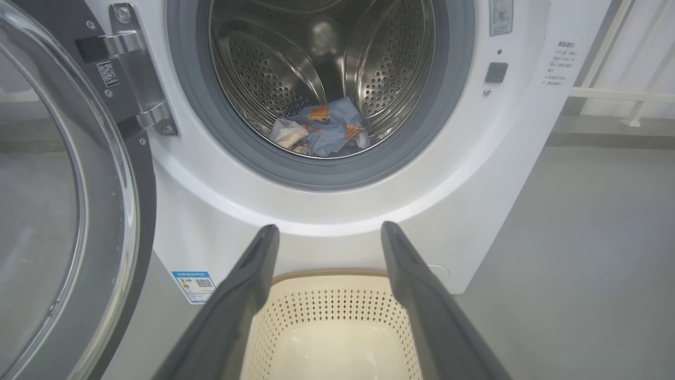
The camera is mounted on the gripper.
distance from pixel 418,178 to pixel 286,208?
[1] 42.2 centimetres [2] 19.9 centimetres [3] 13.7 centimetres [4] 29.0 centimetres
2
I'd like to know the distance between pixel 487,218 and pixel 426,155.
[1] 28.1 centimetres [2] 15.8 centimetres
2
Check: pixel 368,184 nearer than 80 centimetres to camera?
[1] No [2] Yes
2
Which is the closer of the two, pixel 74,35 or pixel 418,178?
[1] pixel 418,178 [2] pixel 74,35
2
Given pixel 426,155 and pixel 504,263, return the one closer to the camera.
[1] pixel 426,155 [2] pixel 504,263
1
How far does pixel 286,208 lie from the point of view of this shot?
[1] 38.9 centimetres [2] 17.7 centimetres
1
Distance of pixel 487,218 from camera < 20 centimetres?
[1] Yes [2] No
2
